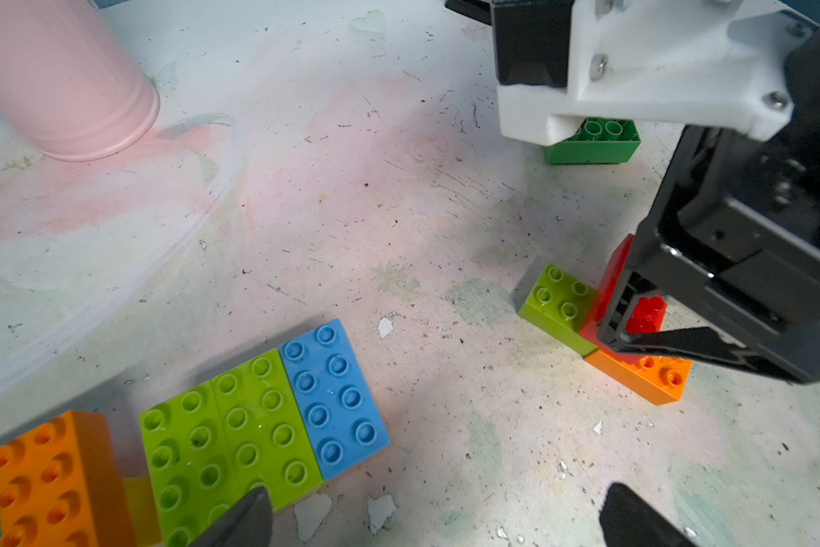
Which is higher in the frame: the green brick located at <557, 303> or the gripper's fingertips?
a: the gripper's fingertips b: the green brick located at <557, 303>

b

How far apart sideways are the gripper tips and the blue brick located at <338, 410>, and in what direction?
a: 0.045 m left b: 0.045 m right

a

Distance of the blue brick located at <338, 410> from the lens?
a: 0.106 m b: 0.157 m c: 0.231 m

b

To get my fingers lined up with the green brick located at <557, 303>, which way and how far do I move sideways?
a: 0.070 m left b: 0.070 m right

b

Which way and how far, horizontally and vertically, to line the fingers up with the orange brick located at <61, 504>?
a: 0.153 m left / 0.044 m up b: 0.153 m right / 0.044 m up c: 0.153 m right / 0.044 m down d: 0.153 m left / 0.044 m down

d

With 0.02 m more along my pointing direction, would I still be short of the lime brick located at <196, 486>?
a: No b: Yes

b

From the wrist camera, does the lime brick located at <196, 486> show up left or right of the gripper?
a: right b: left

b

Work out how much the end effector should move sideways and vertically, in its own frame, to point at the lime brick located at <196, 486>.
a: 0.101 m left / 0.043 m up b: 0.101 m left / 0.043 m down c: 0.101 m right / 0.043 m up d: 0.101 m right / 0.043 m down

b

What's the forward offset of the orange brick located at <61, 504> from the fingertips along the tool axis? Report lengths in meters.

0.025 m.

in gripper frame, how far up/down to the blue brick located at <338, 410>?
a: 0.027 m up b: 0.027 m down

b

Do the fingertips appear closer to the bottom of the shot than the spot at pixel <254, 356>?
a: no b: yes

b

